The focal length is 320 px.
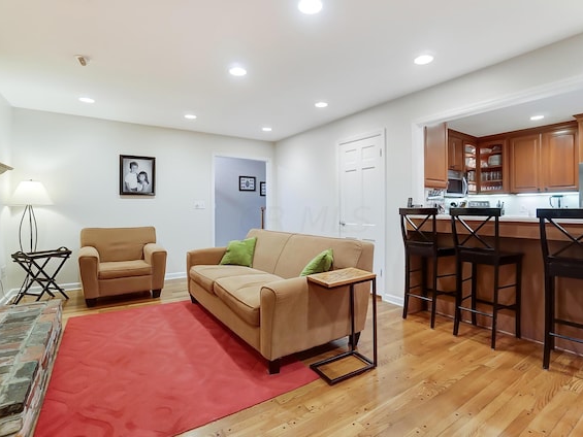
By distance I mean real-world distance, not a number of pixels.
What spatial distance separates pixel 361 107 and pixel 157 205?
3.46 m

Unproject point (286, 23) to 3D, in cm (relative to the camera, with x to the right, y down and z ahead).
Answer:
(-3, -140, 227)

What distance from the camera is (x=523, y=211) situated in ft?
17.1

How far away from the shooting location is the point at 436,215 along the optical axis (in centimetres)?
312

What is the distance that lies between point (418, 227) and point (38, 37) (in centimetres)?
364

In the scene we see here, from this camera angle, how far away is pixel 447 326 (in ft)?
9.78

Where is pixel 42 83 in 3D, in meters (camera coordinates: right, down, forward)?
(-2.60, -1.41, 3.43)

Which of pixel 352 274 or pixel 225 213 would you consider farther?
pixel 225 213

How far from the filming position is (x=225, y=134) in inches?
223

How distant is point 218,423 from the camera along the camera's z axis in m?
1.68

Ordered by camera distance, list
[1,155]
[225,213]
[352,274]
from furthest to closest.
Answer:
[225,213] > [1,155] > [352,274]

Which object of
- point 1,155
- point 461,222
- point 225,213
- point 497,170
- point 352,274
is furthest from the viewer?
point 225,213

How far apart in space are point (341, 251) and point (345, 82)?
1.88 m

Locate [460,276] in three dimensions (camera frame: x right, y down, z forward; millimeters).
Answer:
(1521, 523, 2778)

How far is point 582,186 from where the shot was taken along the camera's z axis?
4096 millimetres

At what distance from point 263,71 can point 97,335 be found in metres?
2.85

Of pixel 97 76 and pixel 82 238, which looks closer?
pixel 97 76

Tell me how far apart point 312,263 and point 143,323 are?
187 cm

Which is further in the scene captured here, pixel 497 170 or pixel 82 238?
pixel 497 170

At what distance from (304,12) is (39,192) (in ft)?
12.3

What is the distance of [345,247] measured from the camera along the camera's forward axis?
8.31ft

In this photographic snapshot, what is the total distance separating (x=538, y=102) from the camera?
146 inches

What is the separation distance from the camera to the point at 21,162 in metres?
4.25
